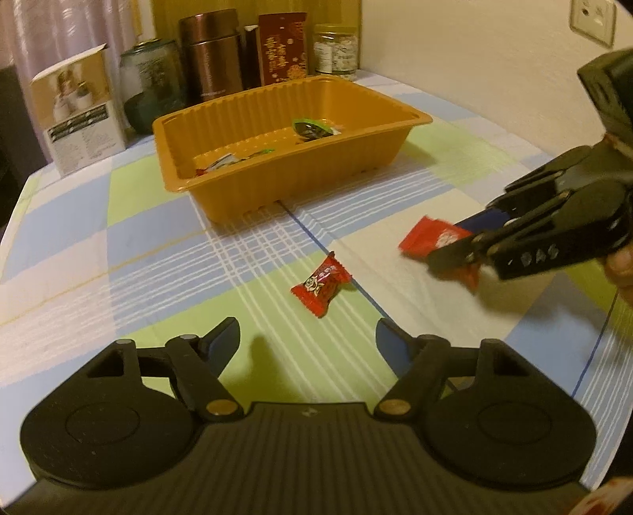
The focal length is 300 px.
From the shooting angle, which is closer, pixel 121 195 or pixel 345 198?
pixel 345 198

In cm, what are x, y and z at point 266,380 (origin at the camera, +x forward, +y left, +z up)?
(16.3, 2.5, -7.7)

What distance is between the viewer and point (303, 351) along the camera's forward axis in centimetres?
17.6

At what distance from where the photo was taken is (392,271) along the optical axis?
0.720 feet

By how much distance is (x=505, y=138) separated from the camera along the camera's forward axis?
0.41m

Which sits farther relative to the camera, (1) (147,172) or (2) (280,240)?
(1) (147,172)

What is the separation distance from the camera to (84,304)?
19.5 cm

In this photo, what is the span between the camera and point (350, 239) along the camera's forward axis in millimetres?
246

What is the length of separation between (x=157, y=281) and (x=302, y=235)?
0.418 feet

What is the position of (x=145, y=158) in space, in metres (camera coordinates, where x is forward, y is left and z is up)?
(0.369, 0.238, 0.134)

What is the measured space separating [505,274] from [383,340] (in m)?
0.08

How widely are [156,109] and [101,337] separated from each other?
0.39 metres

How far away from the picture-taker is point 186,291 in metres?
0.21

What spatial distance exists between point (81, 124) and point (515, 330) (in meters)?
0.59

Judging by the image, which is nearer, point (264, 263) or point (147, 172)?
point (264, 263)

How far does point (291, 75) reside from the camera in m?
0.52

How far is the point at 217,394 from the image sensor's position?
65mm
